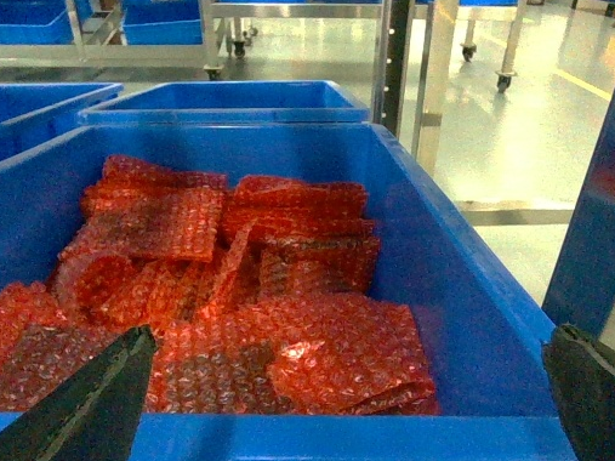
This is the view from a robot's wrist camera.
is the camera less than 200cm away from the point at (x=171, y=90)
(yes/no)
Yes.
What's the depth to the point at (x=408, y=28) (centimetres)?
Around 77.5cm.
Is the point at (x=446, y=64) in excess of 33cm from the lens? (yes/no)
Yes.
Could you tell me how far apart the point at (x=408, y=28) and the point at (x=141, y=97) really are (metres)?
0.440m or so.
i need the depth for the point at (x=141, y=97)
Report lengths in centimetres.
The depth is 77.9cm.
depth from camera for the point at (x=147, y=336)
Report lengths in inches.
3.8in.
